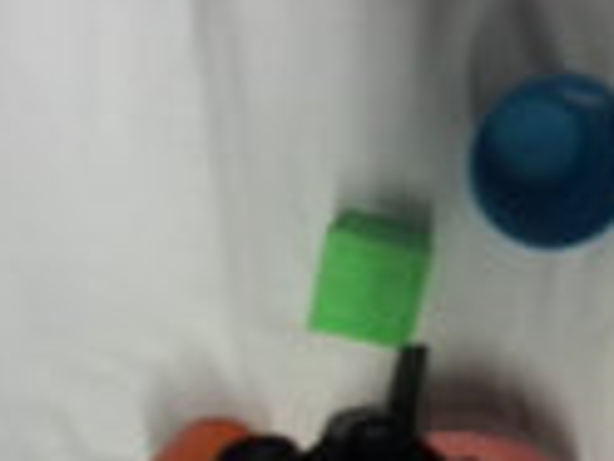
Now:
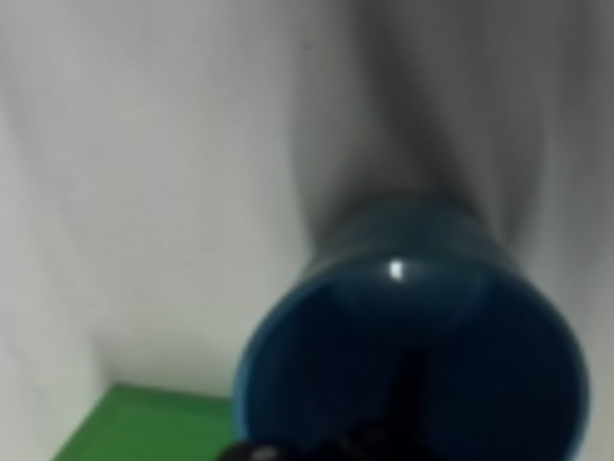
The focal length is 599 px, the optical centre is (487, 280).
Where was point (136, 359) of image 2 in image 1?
[361, 189]
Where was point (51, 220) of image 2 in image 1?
[330, 96]
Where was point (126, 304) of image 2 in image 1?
[362, 152]
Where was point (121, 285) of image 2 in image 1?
[361, 139]
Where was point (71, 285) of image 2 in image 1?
[333, 137]
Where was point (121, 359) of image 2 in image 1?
[351, 187]
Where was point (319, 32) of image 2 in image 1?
out of view
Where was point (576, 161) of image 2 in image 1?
out of view
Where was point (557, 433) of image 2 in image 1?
out of view
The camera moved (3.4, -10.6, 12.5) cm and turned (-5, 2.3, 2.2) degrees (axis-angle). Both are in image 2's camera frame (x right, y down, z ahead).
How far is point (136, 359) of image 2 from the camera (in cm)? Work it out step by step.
In image 1: (361, 189)
Lens distortion: small
Corrected for the turn = (361, 189) rotated by (5, -2.3, -2.2) degrees = (329, 139)
Shift in y = 139 - 359 = -220 px
Pixels from centre = 139 - 280 = -141 px
Depth = (focal length · move down - pixels from centre · move ahead) / shift = (599 · (-10.6) - (-141) · 12.5) / (-220) = (-6349.4 - (-1762.5)) / (-220) = -4586.9 / (-220) = 20.8 cm
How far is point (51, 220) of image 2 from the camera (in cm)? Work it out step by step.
In image 1: (330, 96)
Lens distortion: small
Corrected for the turn = (330, 96) rotated by (5, -2.3, -2.2) degrees = (290, 41)
Shift in x = 290 - 51 = 239 px
Pixels from centre = 290 - 487 = -197 px
Depth = (focal length · move right - pixels from centre · move ahead) / shift = (599 · 3.4 - (-197) · 12.5) / 239 = (2036.6 - (-2462.5)) / 239 = 4499.1 / 239 = 18.8 cm
